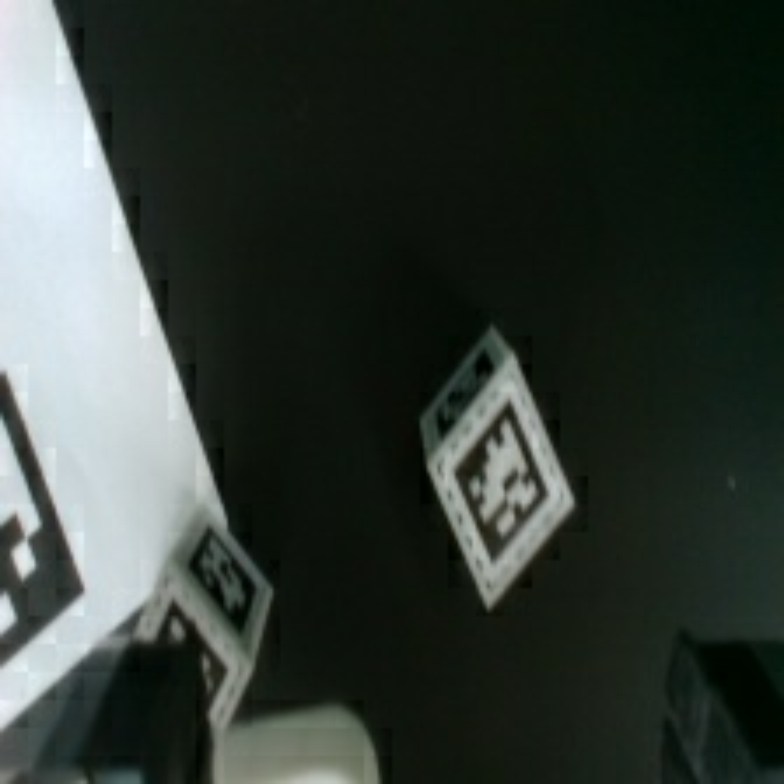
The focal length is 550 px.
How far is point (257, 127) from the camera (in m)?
0.17
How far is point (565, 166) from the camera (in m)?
0.18
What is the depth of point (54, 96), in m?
0.17
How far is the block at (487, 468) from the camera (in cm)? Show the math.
Actual size: about 3.2 cm
Opposite edges: (436, 489), (546, 444)
Apparent size = sqrt((546 - 436)^2 + (489 - 444)^2) = 119 px
Distance = focal length * actual size / apparent size = 550 * 3.2 / 119 = 14.8 cm
